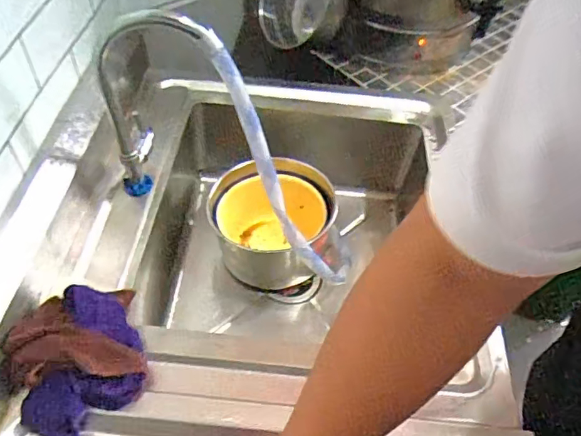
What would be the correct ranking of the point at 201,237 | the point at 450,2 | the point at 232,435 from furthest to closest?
the point at 450,2 > the point at 201,237 > the point at 232,435

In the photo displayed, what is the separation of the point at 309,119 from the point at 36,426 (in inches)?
24.46

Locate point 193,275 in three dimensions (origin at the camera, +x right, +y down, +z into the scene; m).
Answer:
(-0.172, 0.101, 0.882)

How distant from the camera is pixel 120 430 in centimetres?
51.4

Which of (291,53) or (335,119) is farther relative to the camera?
(291,53)

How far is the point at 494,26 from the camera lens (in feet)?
3.98

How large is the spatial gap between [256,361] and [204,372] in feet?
0.20

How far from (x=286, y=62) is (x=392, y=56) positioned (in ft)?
0.74

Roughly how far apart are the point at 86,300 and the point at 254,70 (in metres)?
0.69

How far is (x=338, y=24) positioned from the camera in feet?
3.30

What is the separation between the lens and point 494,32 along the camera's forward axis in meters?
1.22

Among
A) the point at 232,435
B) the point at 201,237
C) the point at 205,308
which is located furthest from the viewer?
the point at 201,237

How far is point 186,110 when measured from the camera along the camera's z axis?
88.6cm

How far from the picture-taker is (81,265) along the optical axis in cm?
68.8

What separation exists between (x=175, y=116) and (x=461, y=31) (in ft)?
2.11

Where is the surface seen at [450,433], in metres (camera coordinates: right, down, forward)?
(0.169, 0.228, 0.535)

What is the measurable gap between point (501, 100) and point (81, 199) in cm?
61.0

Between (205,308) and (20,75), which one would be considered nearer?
(20,75)

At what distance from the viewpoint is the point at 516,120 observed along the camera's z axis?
261mm

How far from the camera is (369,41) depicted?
1.04 metres

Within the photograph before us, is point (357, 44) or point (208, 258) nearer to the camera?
point (208, 258)

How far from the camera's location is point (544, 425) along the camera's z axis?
53.5cm

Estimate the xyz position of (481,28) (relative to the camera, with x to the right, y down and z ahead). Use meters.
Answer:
(0.422, -0.419, 1.127)
